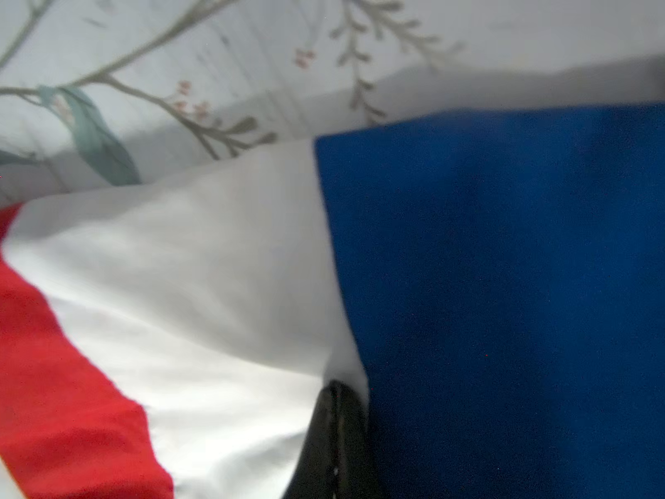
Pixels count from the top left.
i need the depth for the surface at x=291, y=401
9.8 cm
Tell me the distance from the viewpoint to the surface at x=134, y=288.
9.1 cm
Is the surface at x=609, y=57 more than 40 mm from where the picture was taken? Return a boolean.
true
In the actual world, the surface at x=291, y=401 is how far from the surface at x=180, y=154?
8.2 cm
